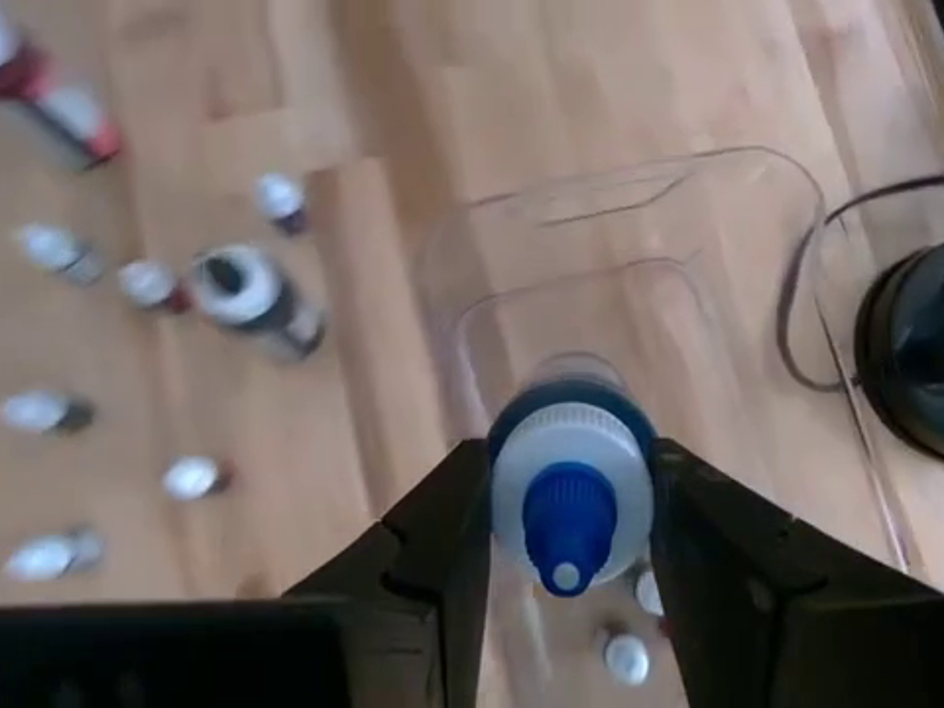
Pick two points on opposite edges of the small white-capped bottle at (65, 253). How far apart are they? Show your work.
Real size ≈ 4.4 cm
Endpoints: (21, 232), (102, 272)
Size in the image = √((102 − 21)² + (272 − 232)²) = 90 px
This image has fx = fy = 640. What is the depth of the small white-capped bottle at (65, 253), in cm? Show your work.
Depth = focal length × real size ÷ size in the image = 640 × 4.4 ÷ 90 = 31.3 cm
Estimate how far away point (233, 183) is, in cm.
34.7
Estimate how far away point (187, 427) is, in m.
0.323
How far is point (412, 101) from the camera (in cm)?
36.4
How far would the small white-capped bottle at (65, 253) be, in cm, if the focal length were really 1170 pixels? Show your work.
Depth = focal length × real size ÷ size in the image = 1170 × 4.4 ÷ 90 = 57.2 cm
